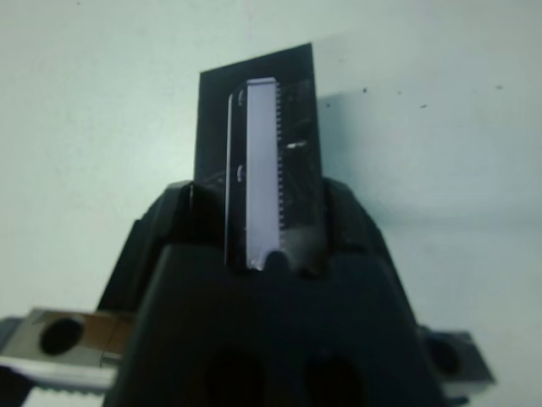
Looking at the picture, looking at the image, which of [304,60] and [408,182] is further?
[408,182]

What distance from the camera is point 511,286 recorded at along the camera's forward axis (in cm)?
13.0

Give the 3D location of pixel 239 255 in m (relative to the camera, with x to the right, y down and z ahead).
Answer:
(-0.006, 0.019, 0.091)

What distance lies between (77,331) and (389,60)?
181 mm

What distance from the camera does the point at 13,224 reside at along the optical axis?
0.784 feet

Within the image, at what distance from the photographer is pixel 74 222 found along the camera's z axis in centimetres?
21.5

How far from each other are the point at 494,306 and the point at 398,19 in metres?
0.168

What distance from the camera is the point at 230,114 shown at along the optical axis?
11.0cm

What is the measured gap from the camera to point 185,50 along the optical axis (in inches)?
6.99

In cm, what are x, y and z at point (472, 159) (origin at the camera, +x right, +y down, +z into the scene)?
(11.6, -2.4, 13.3)

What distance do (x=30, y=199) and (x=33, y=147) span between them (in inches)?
1.92

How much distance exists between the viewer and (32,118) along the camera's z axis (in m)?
0.224

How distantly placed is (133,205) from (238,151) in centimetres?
13.1

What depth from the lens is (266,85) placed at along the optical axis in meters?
0.109

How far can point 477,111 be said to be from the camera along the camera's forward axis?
131mm

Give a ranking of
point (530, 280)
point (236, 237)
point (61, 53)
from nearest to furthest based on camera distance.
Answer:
1. point (236, 237)
2. point (530, 280)
3. point (61, 53)

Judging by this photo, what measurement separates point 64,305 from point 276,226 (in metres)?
0.241

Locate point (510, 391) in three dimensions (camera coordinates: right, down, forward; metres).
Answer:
(0.143, 0.105, 0.131)

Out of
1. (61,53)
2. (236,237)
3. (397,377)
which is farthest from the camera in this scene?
(61,53)

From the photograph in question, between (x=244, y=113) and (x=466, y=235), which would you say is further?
(x=466, y=235)

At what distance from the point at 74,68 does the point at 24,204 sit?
0.135m

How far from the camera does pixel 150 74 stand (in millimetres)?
187
